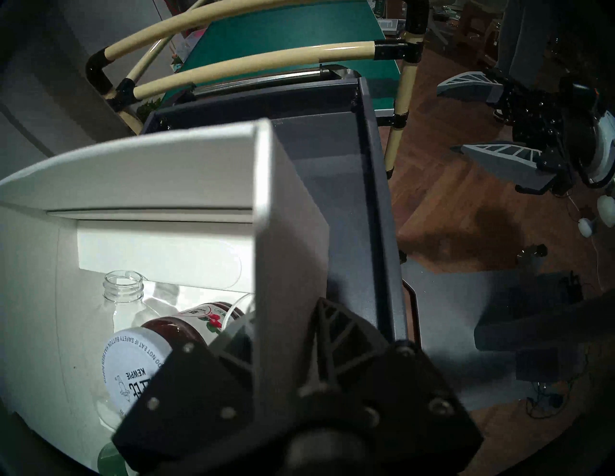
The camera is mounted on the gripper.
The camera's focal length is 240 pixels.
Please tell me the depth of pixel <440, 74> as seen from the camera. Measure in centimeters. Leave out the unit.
158.7
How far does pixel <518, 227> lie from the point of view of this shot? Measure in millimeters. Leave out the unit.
1047
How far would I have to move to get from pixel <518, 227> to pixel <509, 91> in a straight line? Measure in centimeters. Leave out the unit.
123.2
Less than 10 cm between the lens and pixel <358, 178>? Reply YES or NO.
NO
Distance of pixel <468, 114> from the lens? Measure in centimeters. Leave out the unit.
139.5
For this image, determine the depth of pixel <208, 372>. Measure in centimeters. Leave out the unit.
6.6
